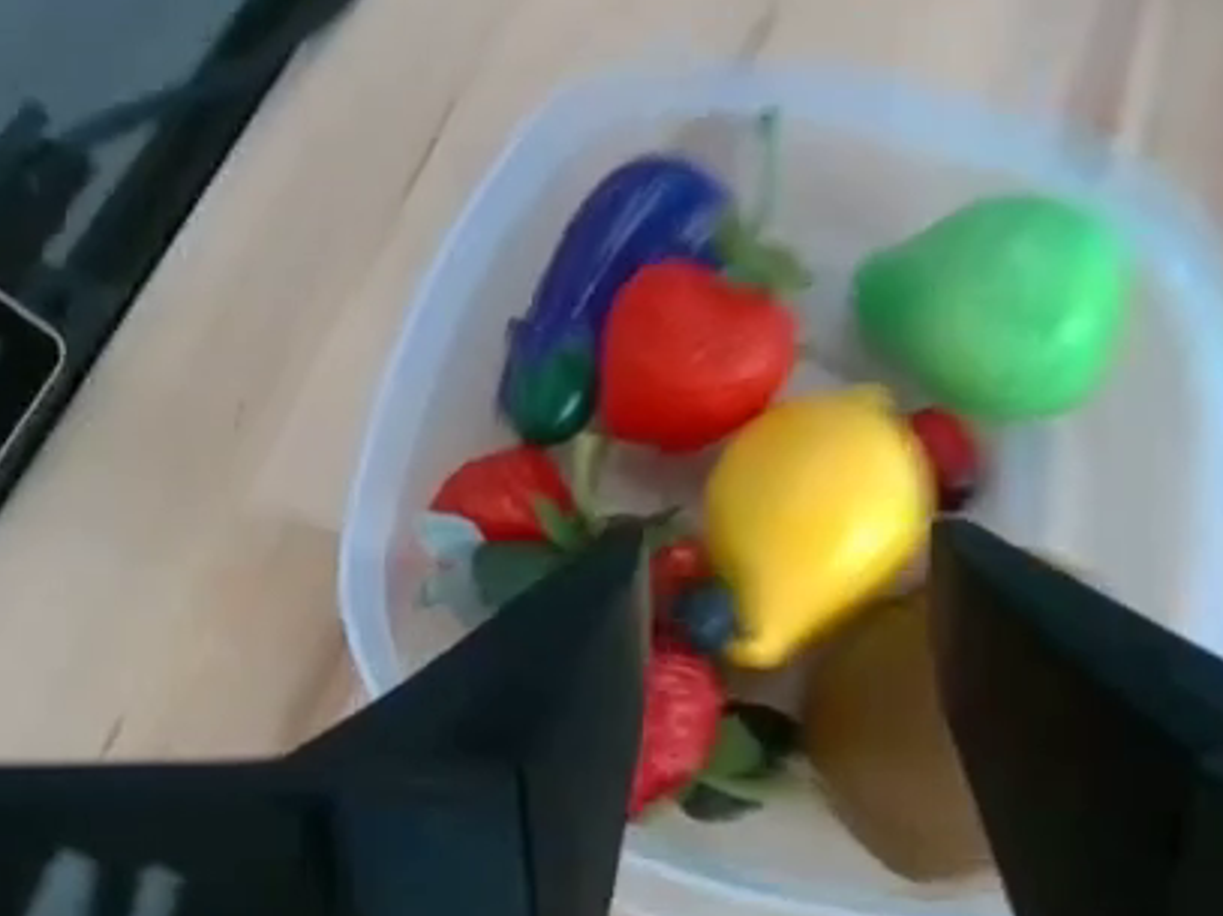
If the wrist turned the camera away from the smooth yellow lemon, would it be turning left or right?
Answer:
left
For someone standing opposite the camera and facing it, is the purple eggplant to their left or right of the smooth yellow lemon?
Answer:
right
